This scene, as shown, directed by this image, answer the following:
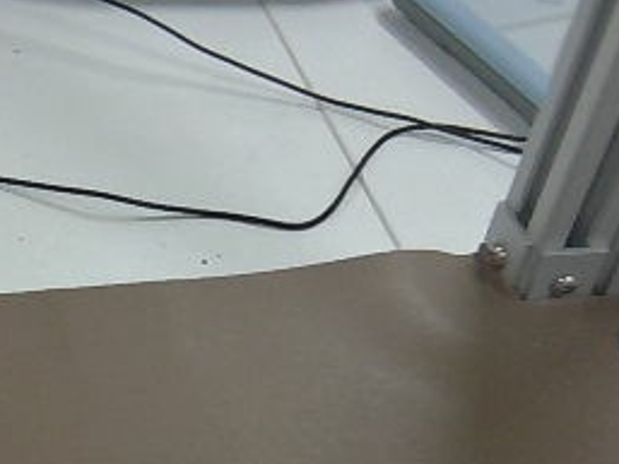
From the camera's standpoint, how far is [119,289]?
400 millimetres

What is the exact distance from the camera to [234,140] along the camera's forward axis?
0.670 m

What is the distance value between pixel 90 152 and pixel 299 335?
28.2cm

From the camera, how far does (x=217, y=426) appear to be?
14.15 inches

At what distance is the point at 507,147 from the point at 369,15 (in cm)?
17.0

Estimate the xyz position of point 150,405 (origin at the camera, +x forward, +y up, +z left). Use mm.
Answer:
(362, -57, 52)

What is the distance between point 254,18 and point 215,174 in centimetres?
17.7

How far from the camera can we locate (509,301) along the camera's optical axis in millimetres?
428

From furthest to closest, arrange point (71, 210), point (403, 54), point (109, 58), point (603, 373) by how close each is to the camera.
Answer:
1. point (403, 54)
2. point (109, 58)
3. point (71, 210)
4. point (603, 373)

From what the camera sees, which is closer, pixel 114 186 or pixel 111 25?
pixel 114 186

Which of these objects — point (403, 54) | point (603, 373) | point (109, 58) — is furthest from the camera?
point (403, 54)

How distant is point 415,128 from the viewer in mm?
706

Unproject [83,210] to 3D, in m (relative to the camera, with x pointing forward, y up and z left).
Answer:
(0.598, 0.012, 0.121)

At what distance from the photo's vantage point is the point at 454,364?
1.316ft

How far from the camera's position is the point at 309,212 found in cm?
62.9

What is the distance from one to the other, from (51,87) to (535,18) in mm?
318

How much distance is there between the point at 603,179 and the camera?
406 millimetres

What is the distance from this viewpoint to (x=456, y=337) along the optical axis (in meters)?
0.411

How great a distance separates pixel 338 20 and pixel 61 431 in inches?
19.79

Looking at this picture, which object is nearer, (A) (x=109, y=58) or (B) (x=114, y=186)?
(B) (x=114, y=186)

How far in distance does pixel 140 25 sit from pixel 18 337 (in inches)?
16.37

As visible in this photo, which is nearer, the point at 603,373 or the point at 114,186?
the point at 603,373

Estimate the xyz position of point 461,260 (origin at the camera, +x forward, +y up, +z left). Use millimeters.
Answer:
(440, -12, -57)
